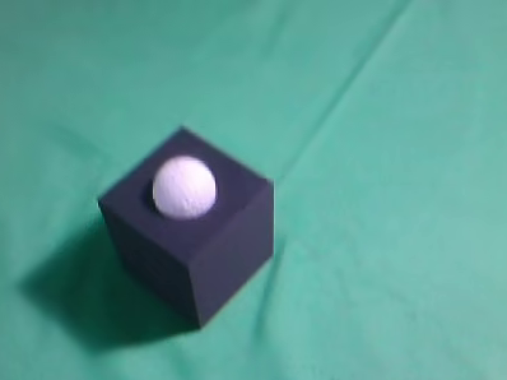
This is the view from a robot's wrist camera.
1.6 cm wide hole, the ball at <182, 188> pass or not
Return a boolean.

False

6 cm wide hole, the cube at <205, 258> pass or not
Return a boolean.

False

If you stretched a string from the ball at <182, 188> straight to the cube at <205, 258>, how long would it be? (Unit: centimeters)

4.5 cm

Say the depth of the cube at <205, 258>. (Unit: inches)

15.2 in

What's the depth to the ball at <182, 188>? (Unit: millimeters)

382 mm

